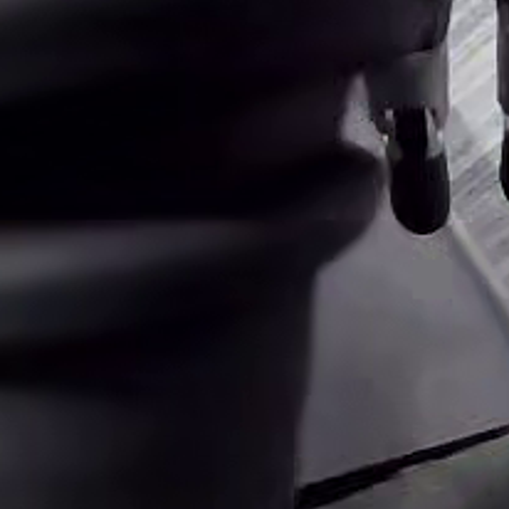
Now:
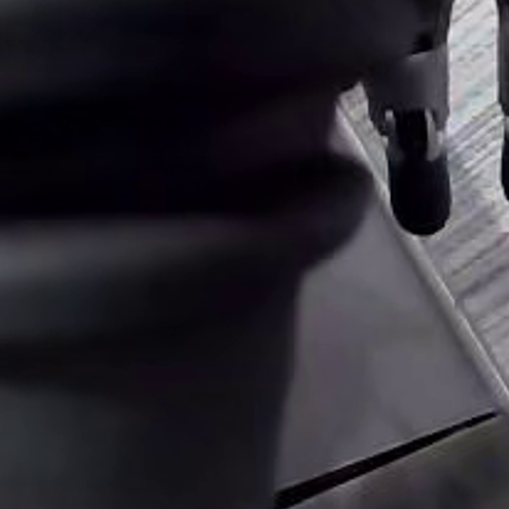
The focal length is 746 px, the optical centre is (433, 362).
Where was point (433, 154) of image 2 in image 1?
on the gripper
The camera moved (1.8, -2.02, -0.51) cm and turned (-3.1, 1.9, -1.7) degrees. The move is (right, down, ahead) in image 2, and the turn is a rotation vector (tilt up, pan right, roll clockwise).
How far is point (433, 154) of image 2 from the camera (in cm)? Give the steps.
Same point in image 1: it moves with the camera, so can't triangulate
Depth by eye: about 15.3 cm
